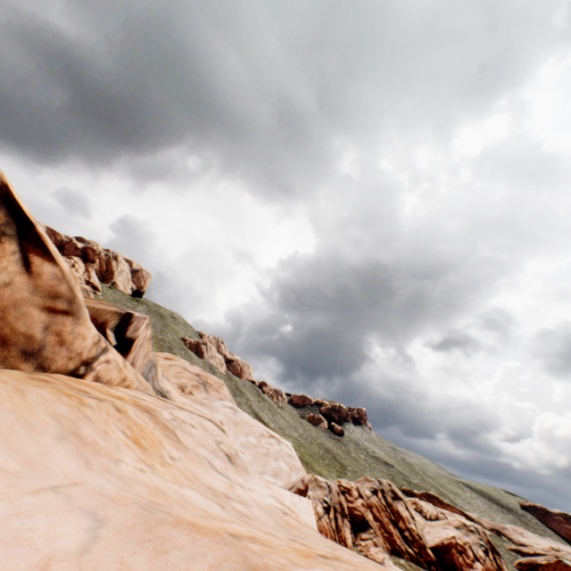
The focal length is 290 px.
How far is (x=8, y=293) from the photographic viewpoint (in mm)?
5734

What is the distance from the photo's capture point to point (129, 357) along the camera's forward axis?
12062mm

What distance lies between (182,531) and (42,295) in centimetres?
599

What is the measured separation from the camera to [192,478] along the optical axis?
520cm

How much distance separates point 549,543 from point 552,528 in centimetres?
2470

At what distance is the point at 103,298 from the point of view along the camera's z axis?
260 feet

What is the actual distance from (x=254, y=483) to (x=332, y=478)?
62498 mm

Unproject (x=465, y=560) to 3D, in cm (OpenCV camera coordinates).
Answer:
(2656, 4067, 4219)

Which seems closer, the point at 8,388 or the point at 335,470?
the point at 8,388

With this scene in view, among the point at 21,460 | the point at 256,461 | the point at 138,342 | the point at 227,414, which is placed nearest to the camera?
the point at 21,460

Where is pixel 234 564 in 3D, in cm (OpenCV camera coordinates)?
(-47, 254, 260)

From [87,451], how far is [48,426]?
624 millimetres

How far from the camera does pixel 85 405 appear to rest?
16.4ft

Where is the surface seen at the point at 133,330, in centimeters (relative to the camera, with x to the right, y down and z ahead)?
(-632, 187, 1186)

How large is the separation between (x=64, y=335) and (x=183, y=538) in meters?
5.91

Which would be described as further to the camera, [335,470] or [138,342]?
[335,470]

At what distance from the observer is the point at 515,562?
172 ft

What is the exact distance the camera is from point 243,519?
459 centimetres

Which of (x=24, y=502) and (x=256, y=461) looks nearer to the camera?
(x=24, y=502)

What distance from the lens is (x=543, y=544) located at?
2432 inches

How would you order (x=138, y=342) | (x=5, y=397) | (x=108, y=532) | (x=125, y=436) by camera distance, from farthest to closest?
(x=138, y=342) → (x=125, y=436) → (x=5, y=397) → (x=108, y=532)

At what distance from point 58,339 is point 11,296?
1.32m

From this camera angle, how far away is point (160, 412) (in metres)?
7.14
